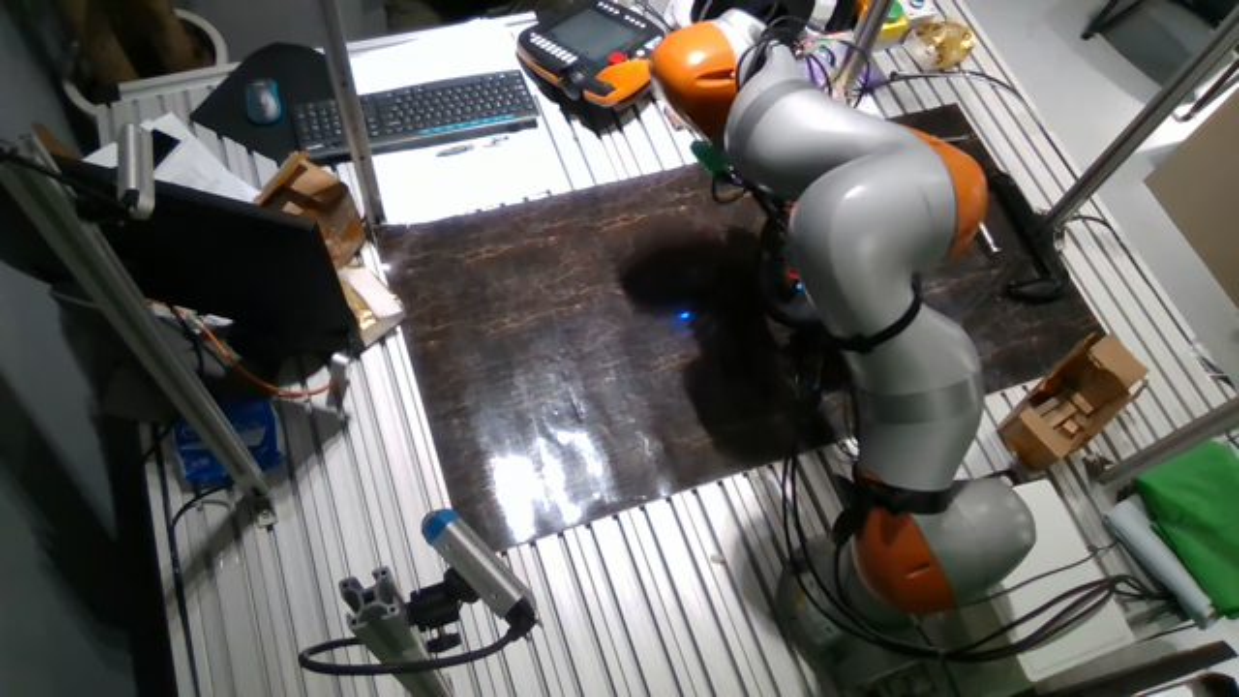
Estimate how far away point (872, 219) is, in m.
0.869
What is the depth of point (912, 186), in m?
0.879
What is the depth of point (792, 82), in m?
1.046
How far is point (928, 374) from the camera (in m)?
0.915
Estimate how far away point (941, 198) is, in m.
0.882
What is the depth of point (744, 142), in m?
1.044
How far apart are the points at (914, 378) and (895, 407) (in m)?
0.040
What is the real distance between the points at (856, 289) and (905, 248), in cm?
6.2
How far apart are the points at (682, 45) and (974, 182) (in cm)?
43.8
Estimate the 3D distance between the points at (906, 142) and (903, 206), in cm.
10.8
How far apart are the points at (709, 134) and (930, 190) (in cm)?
43.9
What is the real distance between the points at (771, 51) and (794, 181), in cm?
20.2
